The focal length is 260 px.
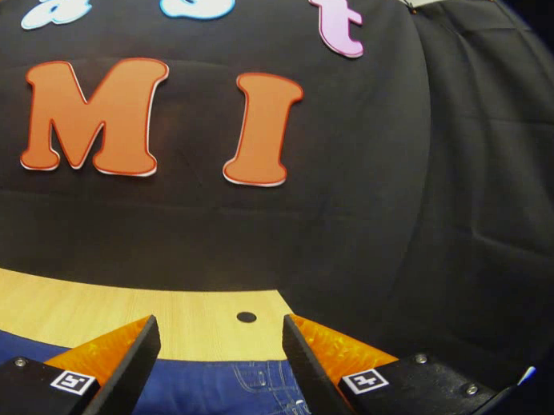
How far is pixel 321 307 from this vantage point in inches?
33.09

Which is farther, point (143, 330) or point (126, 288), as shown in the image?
point (126, 288)

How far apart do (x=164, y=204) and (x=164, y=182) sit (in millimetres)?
58

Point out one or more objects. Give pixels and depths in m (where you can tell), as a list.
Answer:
- jeans [216, 409]
- desk [86, 313]: 0.441 m

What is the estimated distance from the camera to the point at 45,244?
1.483 ft

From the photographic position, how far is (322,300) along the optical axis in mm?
831

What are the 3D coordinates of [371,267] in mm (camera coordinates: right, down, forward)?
(333, 228, 826)

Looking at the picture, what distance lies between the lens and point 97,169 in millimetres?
449

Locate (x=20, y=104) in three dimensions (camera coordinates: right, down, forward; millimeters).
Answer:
(-555, -279, 308)

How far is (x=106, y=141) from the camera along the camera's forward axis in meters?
0.43

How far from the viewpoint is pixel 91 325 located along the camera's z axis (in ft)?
1.33

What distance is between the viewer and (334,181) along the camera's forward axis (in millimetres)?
691

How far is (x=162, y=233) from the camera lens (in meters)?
0.57

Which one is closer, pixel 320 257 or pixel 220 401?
pixel 220 401

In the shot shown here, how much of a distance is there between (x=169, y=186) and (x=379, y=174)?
58.6cm

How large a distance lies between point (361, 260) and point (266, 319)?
0.39m

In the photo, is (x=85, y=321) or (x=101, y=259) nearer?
(x=85, y=321)

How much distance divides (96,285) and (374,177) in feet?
2.89
